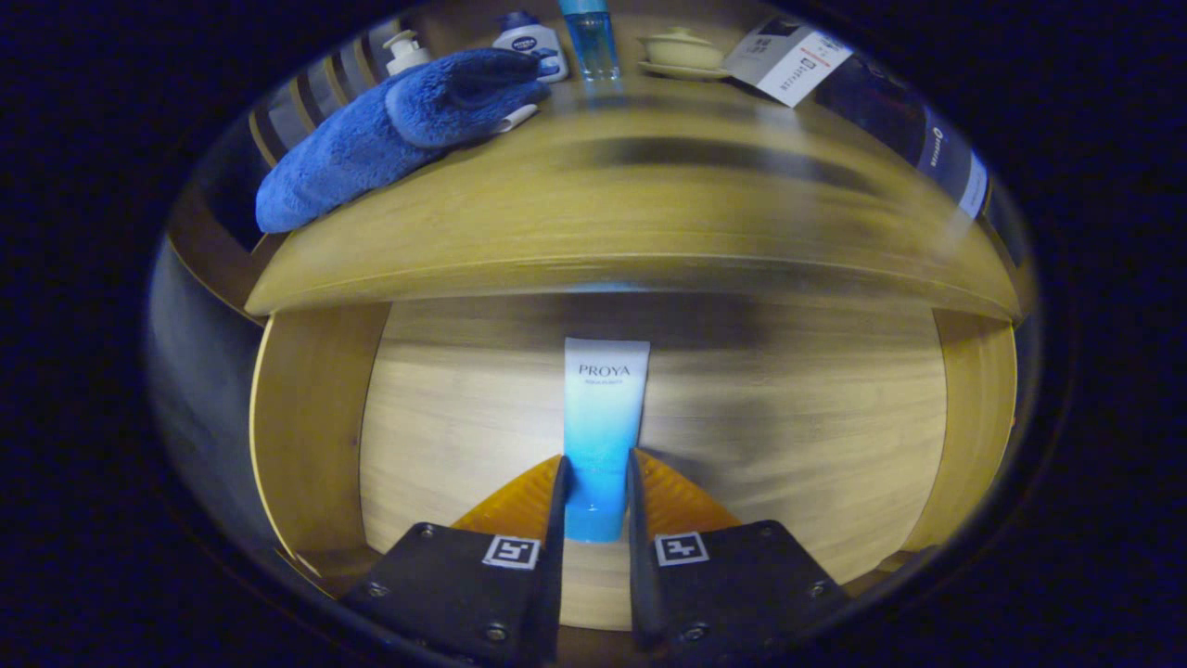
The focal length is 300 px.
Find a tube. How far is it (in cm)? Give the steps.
Pixel: (607, 430)
Edges: (564, 439), (636, 442)
Apparent span = sqrt((636 - 564)^2 + (442 - 439)^2) = 72 px
True span ≈ 3.9 cm
Distance = focal length * true span / apparent span = 300 * 3.9 / 72 = 16.2 cm
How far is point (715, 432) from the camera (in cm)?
16.0
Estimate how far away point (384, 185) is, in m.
0.086
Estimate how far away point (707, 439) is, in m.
0.160
